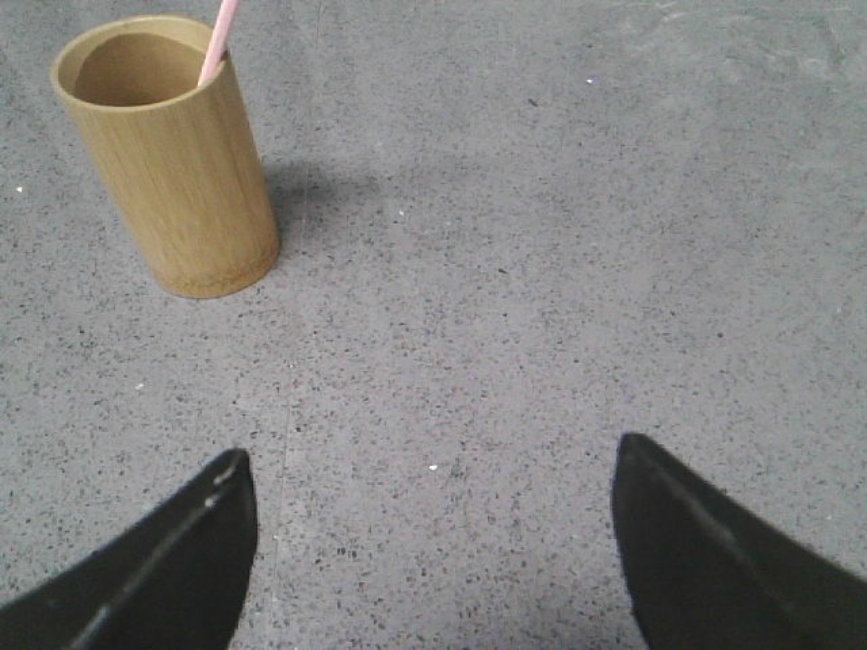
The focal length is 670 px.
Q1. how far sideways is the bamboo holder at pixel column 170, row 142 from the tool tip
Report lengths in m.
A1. Roughly 0.121 m left for the bamboo holder at pixel column 170, row 142.

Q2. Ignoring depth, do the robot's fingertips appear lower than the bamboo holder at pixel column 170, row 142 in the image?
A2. Yes.

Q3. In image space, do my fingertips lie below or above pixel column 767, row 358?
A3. The fingertips appear below pixel column 767, row 358 in the image.

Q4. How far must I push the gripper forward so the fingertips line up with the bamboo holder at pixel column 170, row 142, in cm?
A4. The bamboo holder at pixel column 170, row 142: 20.9 cm.

